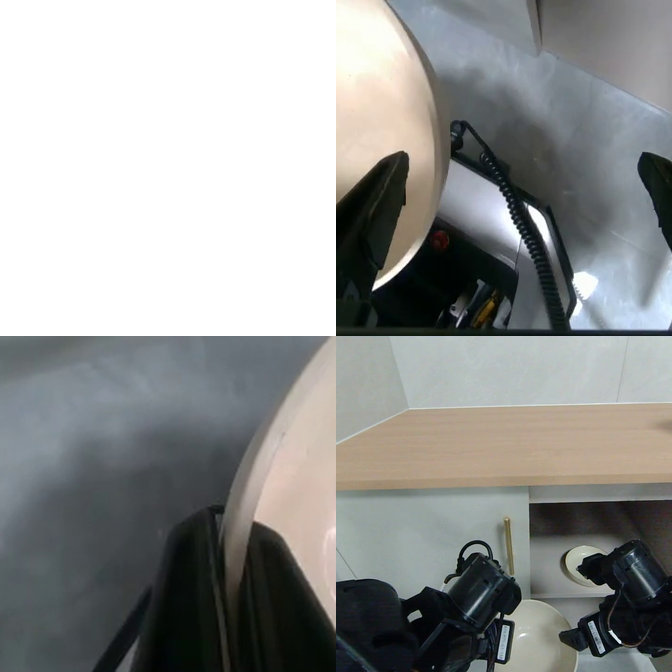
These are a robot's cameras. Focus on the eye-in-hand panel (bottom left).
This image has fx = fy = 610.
The surface at (190, 470) has a depth from the camera of 0.634 m.
The estimated distance from the surface at (140, 529) to the surface at (221, 414) is 0.145 m.
The distance from the surface at (119, 557) to the surface at (190, 470) is 0.118 m.
Measured in 3D, the distance from the surface at (110, 607) to the surface at (52, 613) is 0.062 m.
